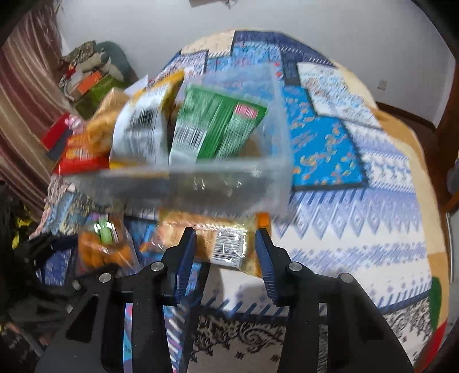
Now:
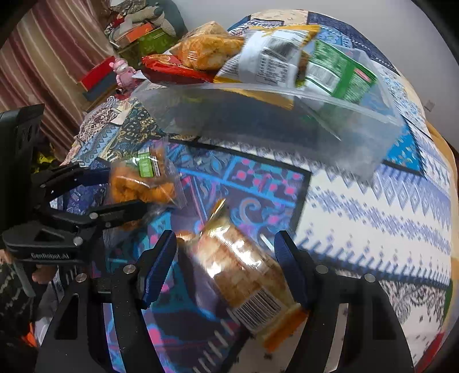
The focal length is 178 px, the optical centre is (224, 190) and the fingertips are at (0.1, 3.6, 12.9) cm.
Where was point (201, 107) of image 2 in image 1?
[114, 183]
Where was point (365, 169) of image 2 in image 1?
[278, 209]
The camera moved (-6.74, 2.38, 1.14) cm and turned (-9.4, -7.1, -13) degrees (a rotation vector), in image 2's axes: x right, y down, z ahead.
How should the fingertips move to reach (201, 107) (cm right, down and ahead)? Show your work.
Match in image 1: (114, 183)
Lens distortion: too large to triangulate
Depth ≈ 14.7 cm
Right of the camera ≈ -2.0 cm
Down from the camera ≈ -7.5 cm
From the fingertips = (right, down, depth) - fingertips = (-2.0, -7.5, 14.7) - (0.1, 3.6, 12.9) = (-2.1, -11.1, 1.8) cm
Between the fingers? no
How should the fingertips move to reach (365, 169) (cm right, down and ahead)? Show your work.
Match in image 1: (278, 209)
Lens distortion: too large to triangulate
Depth ≈ 12.0 cm
Right of the camera ≈ 12.5 cm
Down from the camera ≈ -1.9 cm
From the fingertips = (right, down, depth) - fingertips = (12.5, -1.9, 12.0) - (0.1, 3.6, 12.9) = (12.4, -5.5, -0.9) cm
Between the fingers? no
